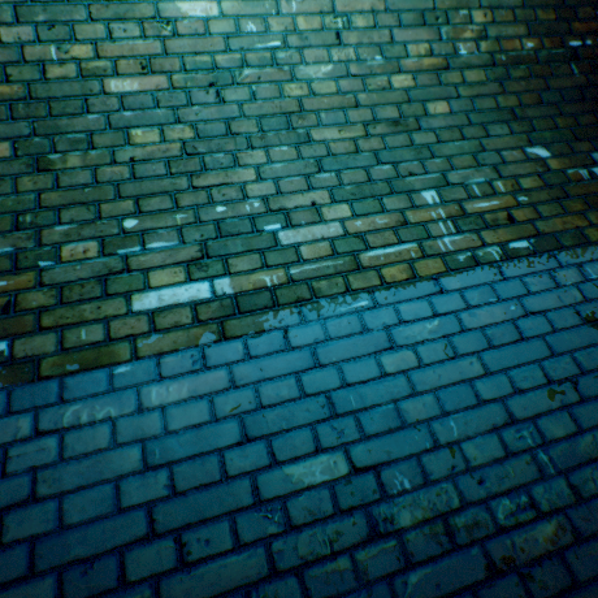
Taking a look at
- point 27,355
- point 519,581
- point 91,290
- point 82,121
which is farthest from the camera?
point 82,121

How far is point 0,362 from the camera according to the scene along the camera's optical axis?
4.66 ft

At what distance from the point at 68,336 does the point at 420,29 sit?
7.91 feet

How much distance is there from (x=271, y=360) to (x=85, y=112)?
1439 mm

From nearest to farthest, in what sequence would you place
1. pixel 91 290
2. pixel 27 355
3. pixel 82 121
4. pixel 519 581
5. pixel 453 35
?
pixel 519 581
pixel 27 355
pixel 91 290
pixel 82 121
pixel 453 35

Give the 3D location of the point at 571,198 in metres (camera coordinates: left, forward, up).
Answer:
(-1.41, 2.14, 0.53)

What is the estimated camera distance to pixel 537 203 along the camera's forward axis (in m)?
2.09

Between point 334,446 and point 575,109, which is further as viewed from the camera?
point 575,109

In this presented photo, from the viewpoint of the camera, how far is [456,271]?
71.9 inches

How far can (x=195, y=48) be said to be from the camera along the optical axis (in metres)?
2.02

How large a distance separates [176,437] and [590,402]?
4.94 ft

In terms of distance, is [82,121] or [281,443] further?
[82,121]

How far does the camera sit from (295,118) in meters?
2.07

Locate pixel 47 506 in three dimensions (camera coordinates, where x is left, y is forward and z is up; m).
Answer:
(0.73, 1.23, -0.60)

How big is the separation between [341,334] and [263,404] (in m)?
0.40

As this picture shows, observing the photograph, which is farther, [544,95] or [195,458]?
[544,95]

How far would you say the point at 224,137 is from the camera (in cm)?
197

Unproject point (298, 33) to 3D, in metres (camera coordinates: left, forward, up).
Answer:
(0.00, 2.14, 1.42)

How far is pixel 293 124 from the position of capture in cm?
206

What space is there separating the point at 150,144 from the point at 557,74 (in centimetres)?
244

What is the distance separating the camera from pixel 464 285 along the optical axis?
180 cm

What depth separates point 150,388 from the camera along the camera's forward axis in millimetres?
1434

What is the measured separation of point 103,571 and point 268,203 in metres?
1.43
